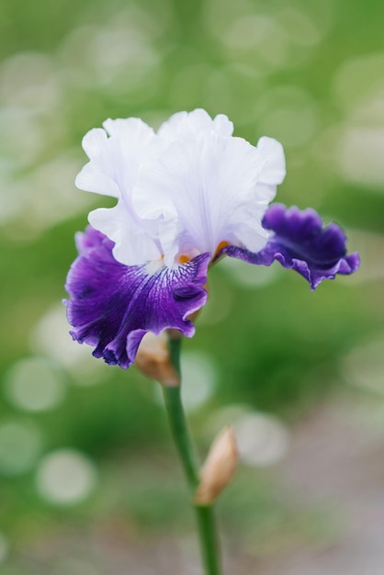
Prompt: Do you know how wide the purple fall petal at (x=128, y=298) is? I need it in m. Answer in JSON.
Response: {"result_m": 0.06}

Prompt: What size is the brown bud sheath at (x=218, y=467) along its longest edge? I need it in m. Answer in JSON.
Response: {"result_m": 0.04}

Prompt: Check whether the width of the brown bud sheath at (x=218, y=467) is under 0.03 m. Answer in JSON.
Response: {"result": true}

